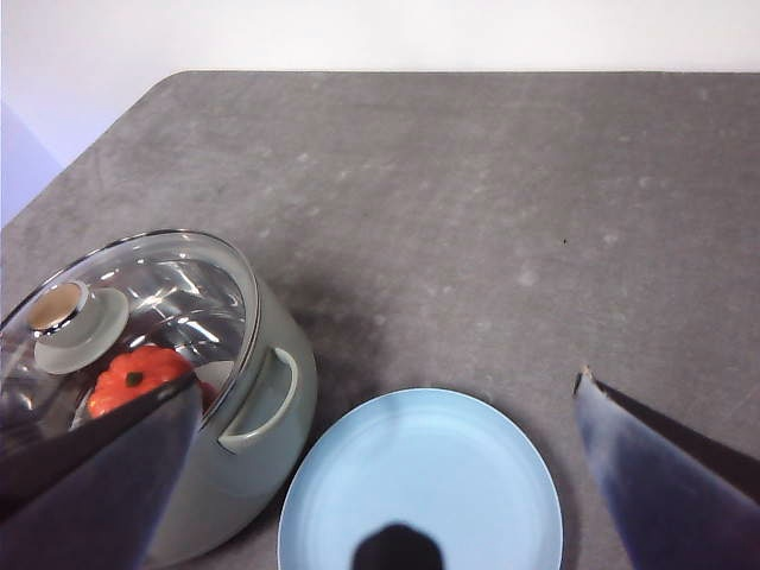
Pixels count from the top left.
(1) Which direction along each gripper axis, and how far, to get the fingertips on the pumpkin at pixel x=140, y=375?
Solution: left 0.186 m, down 0.139 m, forward 0.237 m
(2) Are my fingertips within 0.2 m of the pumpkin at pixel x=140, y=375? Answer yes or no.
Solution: no
